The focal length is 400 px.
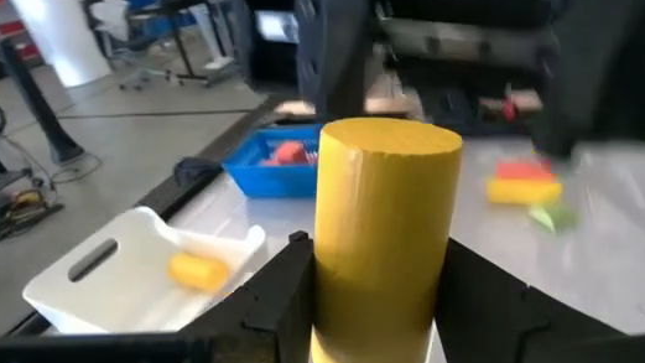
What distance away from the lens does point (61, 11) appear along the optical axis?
4598 mm

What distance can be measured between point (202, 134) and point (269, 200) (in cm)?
296.8

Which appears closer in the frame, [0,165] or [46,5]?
[0,165]

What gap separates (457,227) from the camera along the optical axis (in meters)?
0.449

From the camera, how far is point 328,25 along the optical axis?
0.138 metres

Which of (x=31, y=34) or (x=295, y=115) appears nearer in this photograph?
(x=295, y=115)

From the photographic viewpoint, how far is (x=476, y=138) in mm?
612

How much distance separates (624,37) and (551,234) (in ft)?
1.113

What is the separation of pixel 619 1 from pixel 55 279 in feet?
1.536

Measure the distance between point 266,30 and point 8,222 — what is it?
3.181 meters

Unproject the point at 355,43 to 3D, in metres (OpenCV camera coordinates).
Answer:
(0.012, -0.048, 0.139)

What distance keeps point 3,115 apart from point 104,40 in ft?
7.599

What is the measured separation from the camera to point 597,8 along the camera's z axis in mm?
121

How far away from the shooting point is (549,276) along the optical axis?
1.190ft

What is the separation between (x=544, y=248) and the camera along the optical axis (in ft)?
1.292

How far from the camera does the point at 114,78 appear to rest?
5.300 metres

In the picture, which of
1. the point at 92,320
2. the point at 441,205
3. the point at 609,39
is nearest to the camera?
the point at 441,205

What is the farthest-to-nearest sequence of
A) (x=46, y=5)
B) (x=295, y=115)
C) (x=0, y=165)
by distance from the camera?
1. (x=46, y=5)
2. (x=0, y=165)
3. (x=295, y=115)

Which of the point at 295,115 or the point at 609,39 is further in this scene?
the point at 295,115

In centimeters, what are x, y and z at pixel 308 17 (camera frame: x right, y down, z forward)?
(-0.5, -5.8, 14.2)

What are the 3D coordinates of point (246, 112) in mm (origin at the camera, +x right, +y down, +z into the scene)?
(-676, -623, 3630)

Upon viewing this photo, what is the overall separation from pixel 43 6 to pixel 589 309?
18.546ft

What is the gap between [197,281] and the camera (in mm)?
416
